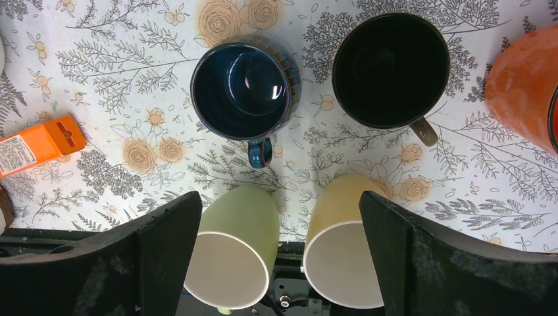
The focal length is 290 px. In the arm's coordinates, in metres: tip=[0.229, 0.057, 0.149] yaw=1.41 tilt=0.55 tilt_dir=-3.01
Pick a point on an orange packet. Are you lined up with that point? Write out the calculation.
Orange packet: pixel (51, 139)
Going straight down, the gripper lands at: (307, 131)
Gap right in the picture ≈ -0.265 m
Gap up in the picture ≈ -0.009 m
Picture right, in the arm's axes = (cos(yaw), sin(yaw)) = (cos(1.41), sin(1.41)) = (0.160, 0.987)
Picture up, in the arm's axes = (-sin(yaw), cos(yaw)) = (-0.987, 0.160)
Move = gap right × picture right + gap up × picture up = -0.265 × (0.160, 0.987) + (-0.009) × (-0.987, 0.160) = (-0.034, -0.263) m
Goal = tip + move = (0.229, 0.057) + (-0.034, -0.263) = (0.195, -0.206) m
Distance to move = √((-0.034)² + (-0.263)²) = 0.265 m
Lined up (within 0.02 m)? 0.265 ≥ 0.02, so no
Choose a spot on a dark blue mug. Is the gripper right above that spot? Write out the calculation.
Dark blue mug: pixel (245, 89)
Going straight down, the gripper lands at: (307, 131)
Gap right in the picture ≈ -0.059 m
Gap up in the picture ≈ 0.041 m
Picture right, in the arm's axes = (cos(yaw), sin(yaw)) = (cos(1.41), sin(1.41)) = (0.160, 0.987)
Picture up, in the arm's axes = (-sin(yaw), cos(yaw)) = (-0.987, 0.160)
Move = gap right × picture right + gap up × picture up = -0.059 × (0.160, 0.987) + 0.041 × (-0.987, 0.160) = (-0.050, -0.052) m
Goal = tip + move = (0.229, 0.057) + (-0.050, -0.052) = (0.179, 0.005) m
Distance to move = √((-0.050)² + (-0.052)²) = 0.072 m
Lined up (within 0.02 m)? 0.072 ≥ 0.02, so no
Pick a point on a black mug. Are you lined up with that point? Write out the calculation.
Black mug: pixel (390, 76)
Going straight down, the gripper lands at: (307, 131)
Gap right in the picture ≈ 0.070 m
Gap up in the picture ≈ 0.053 m
Picture right, in the arm's axes = (cos(yaw), sin(yaw)) = (cos(1.41), sin(1.41)) = (0.160, 0.987)
Picture up, in the arm's axes = (-sin(yaw), cos(yaw)) = (-0.987, 0.160)
Move = gap right × picture right + gap up × picture up = 0.070 × (0.160, 0.987) + 0.053 × (-0.987, 0.160) = (-0.041, 0.078) m
Goal = tip + move = (0.229, 0.057) + (-0.041, 0.078) = (0.188, 0.135) m
Distance to move = √((-0.041)² + 0.078²) = 0.088 m
Lined up (within 0.02 m)? 0.088 ≥ 0.02, so no
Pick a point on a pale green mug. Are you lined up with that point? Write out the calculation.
Pale green mug: pixel (245, 276)
Going straight down, the gripper lands at: (307, 131)
Gap right in the picture ≈ -0.048 m
Gap up in the picture ≈ -0.119 m
Picture right, in the arm's axes = (cos(yaw), sin(yaw)) = (cos(1.41), sin(1.41)) = (0.160, 0.987)
Picture up, in the arm's axes = (-sin(yaw), cos(yaw)) = (-0.987, 0.160)
Move = gap right × picture right + gap up × picture up = -0.048 × (0.160, 0.987) + (-0.119) × (-0.987, 0.160) = (0.110, -0.066) m
Goal = tip + move = (0.229, 0.057) + (0.110, -0.066) = (0.339, -0.009) m
Distance to move = √(0.110² + (-0.066)²) = 0.128 m
Lined up (within 0.02 m)? 0.128 ≥ 0.02, so no
